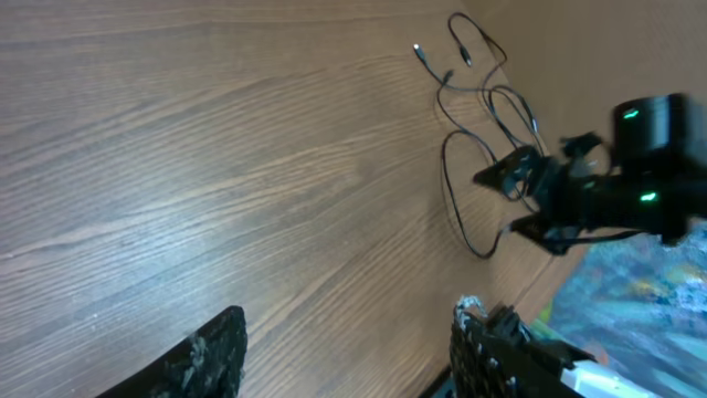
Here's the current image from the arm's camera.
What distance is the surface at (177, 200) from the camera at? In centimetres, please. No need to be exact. 40 centimetres
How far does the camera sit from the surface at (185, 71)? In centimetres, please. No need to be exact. 46 centimetres
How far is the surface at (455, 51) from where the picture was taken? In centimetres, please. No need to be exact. 79 centimetres
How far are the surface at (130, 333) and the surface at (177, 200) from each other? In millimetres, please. 142 millimetres
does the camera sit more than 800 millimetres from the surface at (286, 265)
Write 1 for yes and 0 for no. 0
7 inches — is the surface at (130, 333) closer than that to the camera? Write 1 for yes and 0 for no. 0
